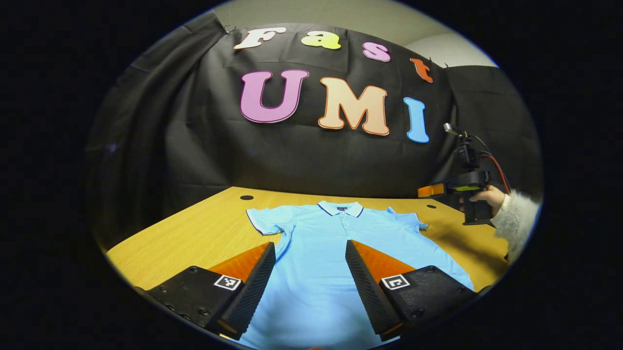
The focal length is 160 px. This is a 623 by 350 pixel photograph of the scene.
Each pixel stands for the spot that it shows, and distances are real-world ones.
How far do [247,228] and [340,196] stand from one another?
0.44 meters

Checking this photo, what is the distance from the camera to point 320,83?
0.57 metres

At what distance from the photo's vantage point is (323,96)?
587 mm

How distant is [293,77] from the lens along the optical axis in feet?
1.83

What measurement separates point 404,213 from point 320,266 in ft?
1.28

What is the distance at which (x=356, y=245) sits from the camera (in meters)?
0.12

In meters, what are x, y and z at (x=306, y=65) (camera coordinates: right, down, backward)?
(-0.021, -0.614, -0.548)

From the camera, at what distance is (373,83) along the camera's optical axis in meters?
0.57

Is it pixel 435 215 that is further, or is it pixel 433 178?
pixel 433 178

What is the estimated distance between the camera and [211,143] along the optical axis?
593 mm

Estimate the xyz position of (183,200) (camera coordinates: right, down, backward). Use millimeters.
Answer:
(-676, 127, -612)

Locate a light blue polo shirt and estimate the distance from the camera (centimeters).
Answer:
[316, 228], 36.3 centimeters

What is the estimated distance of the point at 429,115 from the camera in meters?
0.61

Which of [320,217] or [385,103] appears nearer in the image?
[320,217]

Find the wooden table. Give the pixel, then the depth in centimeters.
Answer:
[194, 233], 26.1 centimeters

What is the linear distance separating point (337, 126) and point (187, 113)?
30.11 inches

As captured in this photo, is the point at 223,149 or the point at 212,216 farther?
the point at 223,149

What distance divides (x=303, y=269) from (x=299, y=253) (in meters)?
0.04

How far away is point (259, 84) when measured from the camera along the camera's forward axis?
1.824 feet
